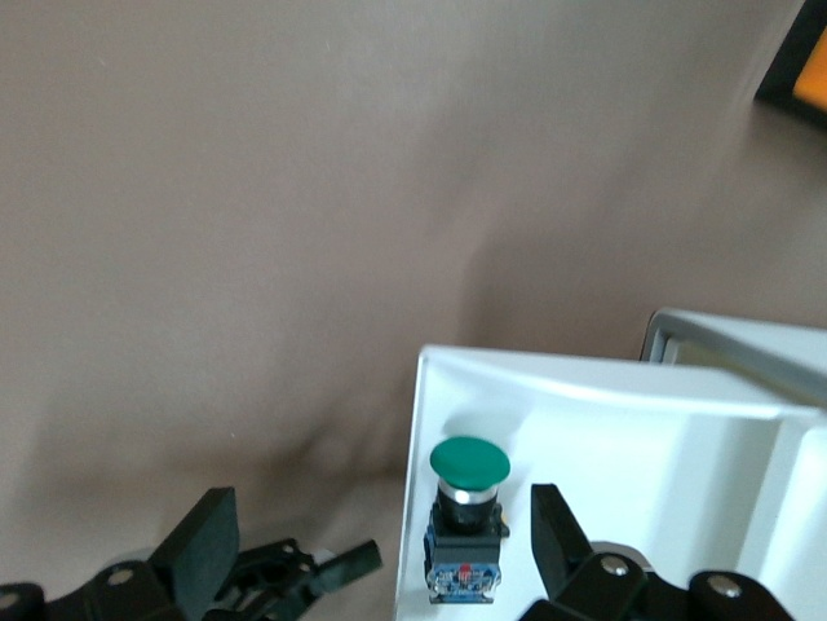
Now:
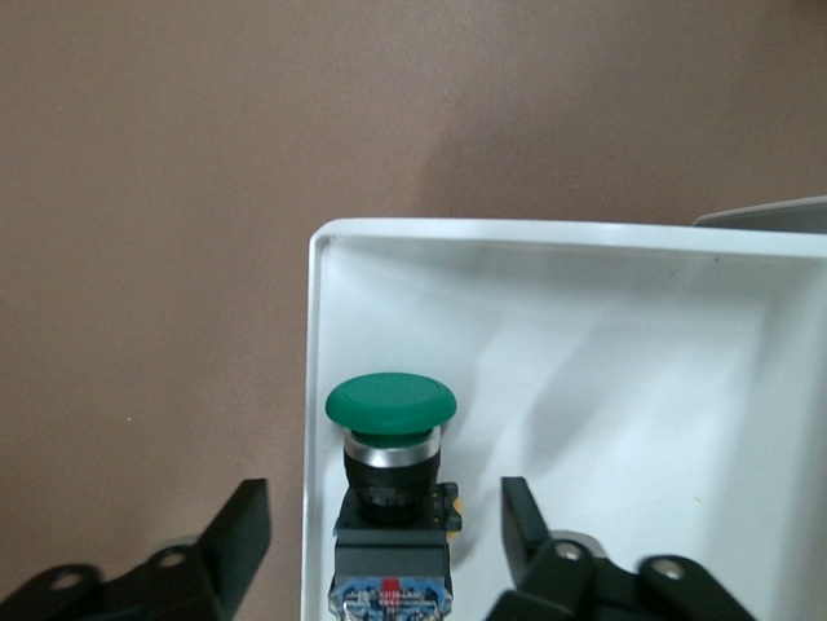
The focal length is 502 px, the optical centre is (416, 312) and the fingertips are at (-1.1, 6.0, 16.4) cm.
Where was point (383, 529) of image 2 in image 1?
[462, 536]
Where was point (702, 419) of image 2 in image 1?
[656, 456]
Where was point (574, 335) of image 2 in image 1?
[581, 416]
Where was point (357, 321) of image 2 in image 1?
[446, 406]
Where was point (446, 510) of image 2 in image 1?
[499, 523]
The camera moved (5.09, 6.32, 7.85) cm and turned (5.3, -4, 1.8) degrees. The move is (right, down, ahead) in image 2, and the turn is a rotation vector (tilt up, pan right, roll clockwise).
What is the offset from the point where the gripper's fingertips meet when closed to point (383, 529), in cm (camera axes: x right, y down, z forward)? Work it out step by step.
Match in image 1: (462, 536)
Lens distortion: small
With the camera's turn undone = (462, 536) rotated by (-5.3, 4, -1.8) degrees = (509, 595)
Shift in x = 509 - 383 = 126 px
Pixels from centre = 509 - 416 = 93 px
Depth = (focal length · move right - pixels from centre · move ahead) / shift = (502 · 5.09 - 93 · 7.85) / 126 = (2555.18 - 730.05) / 126 = 1825.13 / 126 = 14.5 cm
Right of the camera = (x - centre x) · depth / focal length = (383 - 416) · 14.5 / 502 = -1.0 cm
Down from the camera = (y - centre y) · depth / focal length = (529 - 312) · 14.5 / 502 = 6.3 cm
Offset = (right, down, depth) - fingertips = (-1.0, 6.3, 14.5) - (-1.1, 6.0, 16.4) = (0.1, 0.3, -1.9) cm
Between the fingers? yes
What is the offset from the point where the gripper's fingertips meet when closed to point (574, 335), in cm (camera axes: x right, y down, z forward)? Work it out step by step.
Match in image 1: (581, 416)
Lens distortion: small
With the camera's turn undone = (581, 416) rotated by (-5.3, 4, -1.8) degrees = (629, 463)
Shift in y = 463 - 335 = 128 px
Pixels from centre = 463 - 312 = 151 px
Depth = (focal length · move down - pixels from centre · move ahead) / shift = (502 · 6.32 - 151 · 7.85) / 128 = (3172.64 - 1185.35) / 128 = 1987.29 / 128 = 15.5 cm
Right of the camera = (x - centre x) · depth / focal length = (574 - 416) · 15.5 / 502 = 4.9 cm
Down from the camera = (y - centre y) · depth / focal length = (335 - 312) · 15.5 / 502 = 0.7 cm
Offset = (right, down, depth) - fingertips = (4.9, 0.7, 15.5) - (-1.1, 6.0, 16.4) = (6.0, -5.3, -0.9) cm
Between the fingers? no
